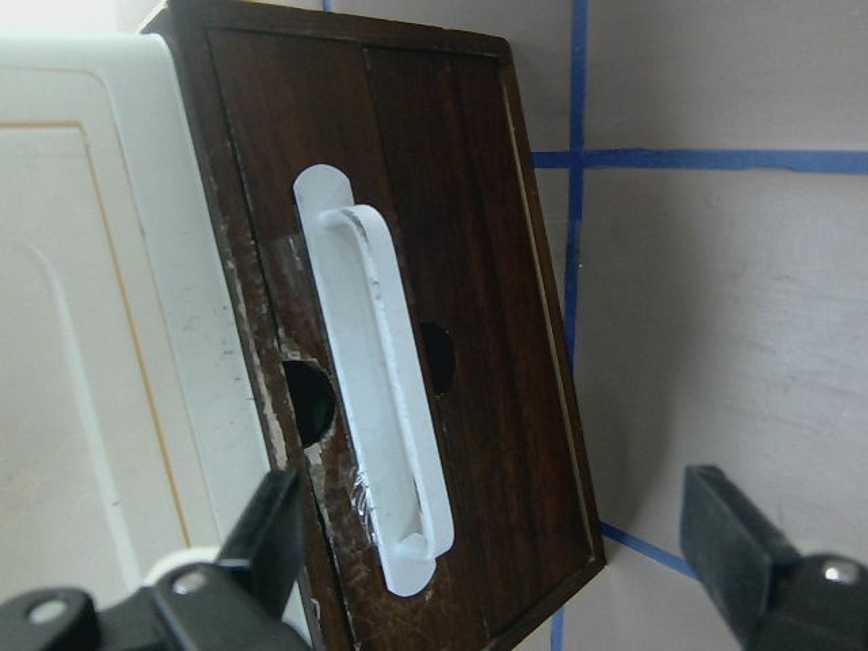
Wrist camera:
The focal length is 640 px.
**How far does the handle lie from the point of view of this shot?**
approx. 0.286 metres

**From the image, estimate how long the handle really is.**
approx. 0.201 metres

